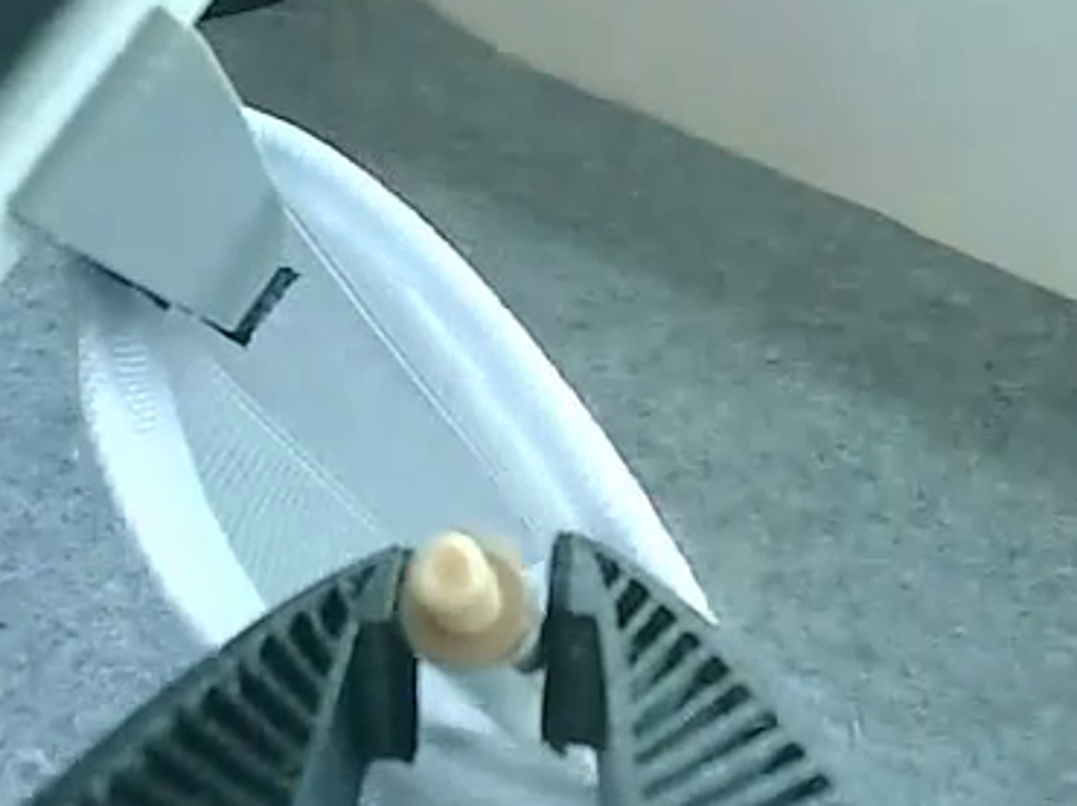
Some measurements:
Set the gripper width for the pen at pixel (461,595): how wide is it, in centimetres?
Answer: 1.2
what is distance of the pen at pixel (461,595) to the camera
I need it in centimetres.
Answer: 11.7
